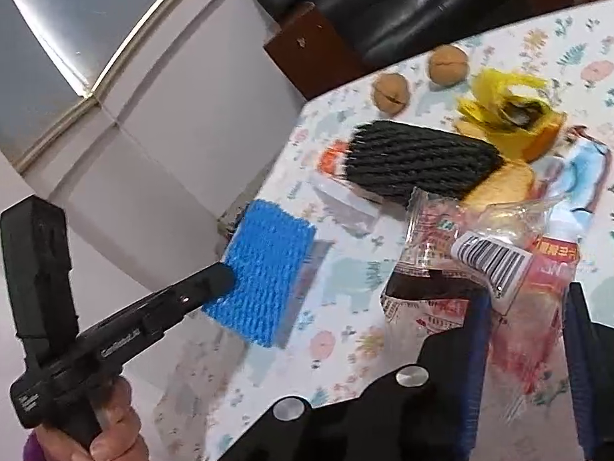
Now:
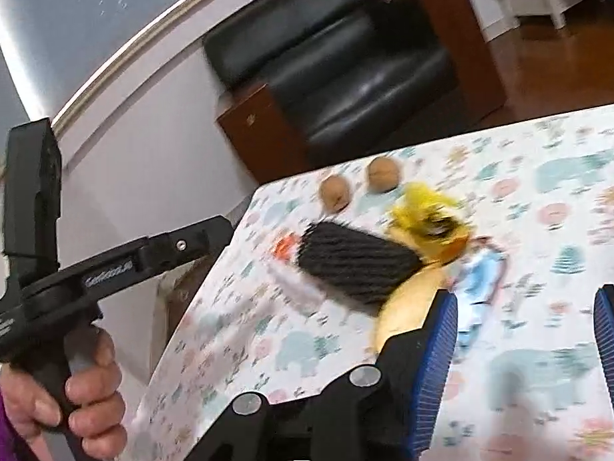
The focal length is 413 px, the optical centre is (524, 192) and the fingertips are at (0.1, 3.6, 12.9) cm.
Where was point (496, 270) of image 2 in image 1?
[597, 168]
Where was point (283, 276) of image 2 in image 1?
[330, 193]
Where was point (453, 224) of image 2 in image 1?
[539, 110]
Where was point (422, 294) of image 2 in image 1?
[502, 200]
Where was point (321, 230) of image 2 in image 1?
[372, 131]
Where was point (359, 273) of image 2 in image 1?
[420, 179]
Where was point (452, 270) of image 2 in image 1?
[541, 168]
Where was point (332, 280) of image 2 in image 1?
[387, 191]
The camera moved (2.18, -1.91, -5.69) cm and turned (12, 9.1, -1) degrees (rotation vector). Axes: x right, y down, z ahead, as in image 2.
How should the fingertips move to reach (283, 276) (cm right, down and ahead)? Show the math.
Match in image 1: (330, 193)
Lens distortion: too large to triangulate
Estimated depth ≈ 27.8 cm
Right of the camera ≈ -18.9 cm
Down from the camera ≈ 6.6 cm
From the fingertips = (right, down, depth) - fingertips = (-18.9, 6.6, 27.8) - (0.1, 3.6, 12.9) = (-19.0, 3.0, 14.9) cm
Between the fingers? no
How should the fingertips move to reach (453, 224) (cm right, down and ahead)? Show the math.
Match in image 1: (539, 110)
Lens distortion: small
Without the rotation = (539, 110) rotated by (-12, -9.1, 1) degrees = (474, 197)
Parallax in y = 197 - 224 = -27 px
Pixels from centre = 197 - 192 = 5 px
Depth = (focal length · move down - pixels from centre · move ahead) / parallax = (413 · (-1.91) - 5 · (-5.69)) / (-27) = (-788.83 - (-28.45)) / (-27) = -760.38 / (-27) = 28.2 cm
Right of the camera = (x - centre x) · depth / focal length = (453 - 524) · 28.2 / 413 = -4.8 cm
Down from the camera = (y - centre y) · depth / focal length = (224 - 192) · 28.2 / 413 = 2.2 cm
From the fingertips = (right, down, depth) - fingertips = (-4.8, 2.2, 28.2) - (0.1, 3.6, 12.9) = (-4.9, -1.4, 15.3) cm
Between the fingers? no
